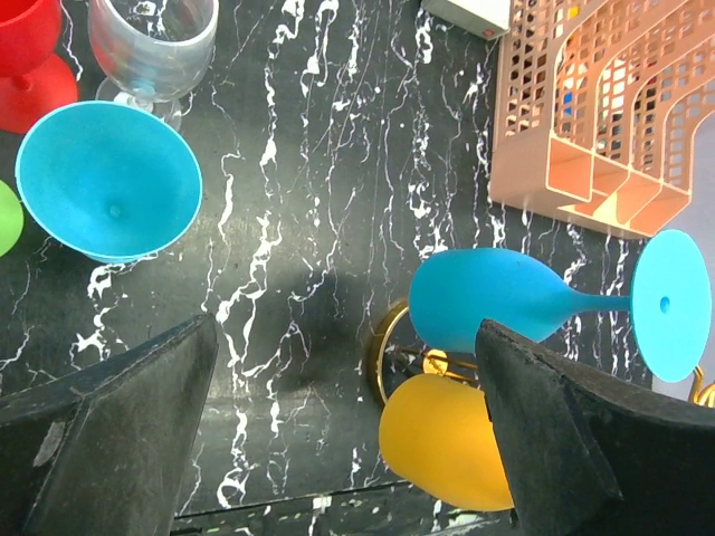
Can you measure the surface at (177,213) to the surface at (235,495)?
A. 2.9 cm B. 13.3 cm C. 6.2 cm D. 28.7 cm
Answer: D. 28.7 cm
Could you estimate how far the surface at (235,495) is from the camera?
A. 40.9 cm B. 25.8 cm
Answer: A. 40.9 cm
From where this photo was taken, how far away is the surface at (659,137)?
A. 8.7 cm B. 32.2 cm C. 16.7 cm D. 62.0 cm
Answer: D. 62.0 cm
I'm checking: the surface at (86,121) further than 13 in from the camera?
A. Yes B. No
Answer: B. No
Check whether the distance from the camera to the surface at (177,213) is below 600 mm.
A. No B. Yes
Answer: B. Yes
